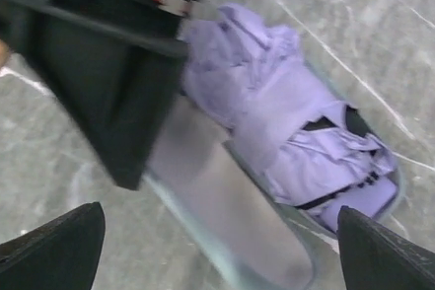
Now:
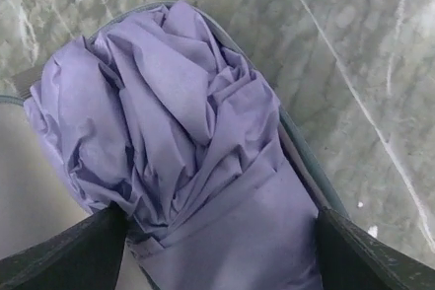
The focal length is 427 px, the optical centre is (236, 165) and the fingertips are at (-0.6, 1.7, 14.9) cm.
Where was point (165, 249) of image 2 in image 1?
[243, 115]
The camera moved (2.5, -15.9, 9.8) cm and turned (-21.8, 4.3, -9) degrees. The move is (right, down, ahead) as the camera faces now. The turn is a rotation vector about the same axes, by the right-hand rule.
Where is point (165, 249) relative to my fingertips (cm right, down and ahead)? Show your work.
In image 1: (243, 115)
Lens distortion: small
With the camera's turn undone = (243, 115) rotated by (21.8, -4.3, 9) degrees = (232, -67)
Disparity in y = -67 - 249 = -316 px
Pixels from centre = -67 - 165 = -232 px
Depth = (focal length × move down - pixels from centre × move ahead) / disparity = (427 × (-15.9) - (-232) × 9.8) / (-316) = (-6789.3 - (-2273.6)) / (-316) = -4515.7 / (-316) = 14.3 cm
Right of the camera = (x - centre x) × depth / focal length = (165 - 236) × 14.3 / 427 = -2.4 cm
Down from the camera = (y - centre y) × depth / focal length = (249 - 165) × 14.3 / 427 = 2.8 cm
Offset = (right, down, depth) - fingertips = (-2.4, 2.8, 14.3) - (-0.6, 1.7, 14.9) = (-1.8, 1.1, -0.6) cm
Between the fingers? yes
